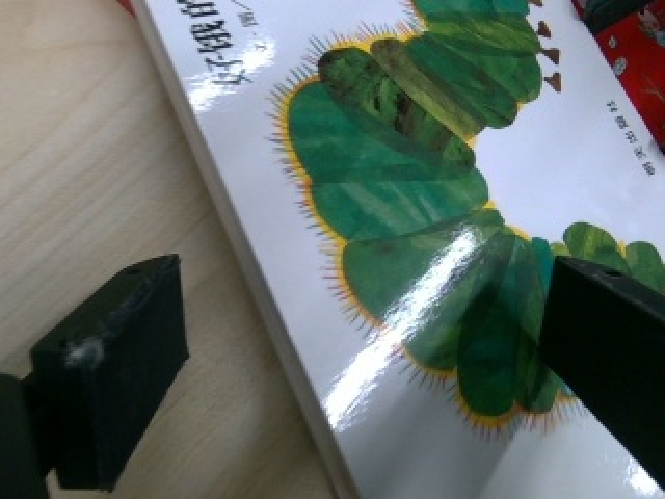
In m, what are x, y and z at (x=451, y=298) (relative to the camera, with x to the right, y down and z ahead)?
(0.024, 0.010, 0.090)

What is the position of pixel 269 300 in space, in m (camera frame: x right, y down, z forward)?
(-0.011, 0.009, 0.080)

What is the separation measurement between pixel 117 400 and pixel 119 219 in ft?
0.18

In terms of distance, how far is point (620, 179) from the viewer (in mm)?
120

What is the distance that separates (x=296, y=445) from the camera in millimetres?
106

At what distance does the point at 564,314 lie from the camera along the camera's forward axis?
0.284 ft

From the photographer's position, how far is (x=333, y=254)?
8.4 cm

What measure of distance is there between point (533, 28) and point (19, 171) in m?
0.14

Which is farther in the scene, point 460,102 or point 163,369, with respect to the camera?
point 460,102

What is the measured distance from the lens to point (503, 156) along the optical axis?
10.4 cm

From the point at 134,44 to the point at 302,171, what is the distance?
0.07 metres

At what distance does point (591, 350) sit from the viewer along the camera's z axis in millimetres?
80

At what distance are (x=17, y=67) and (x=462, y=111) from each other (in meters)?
0.11

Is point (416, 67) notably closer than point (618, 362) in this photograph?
No

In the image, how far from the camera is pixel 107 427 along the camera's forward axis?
0.06 metres

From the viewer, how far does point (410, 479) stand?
0.255 feet

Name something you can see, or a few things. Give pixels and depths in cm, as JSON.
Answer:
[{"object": "caterpillar cover", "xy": [404, 188], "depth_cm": 9.3}]
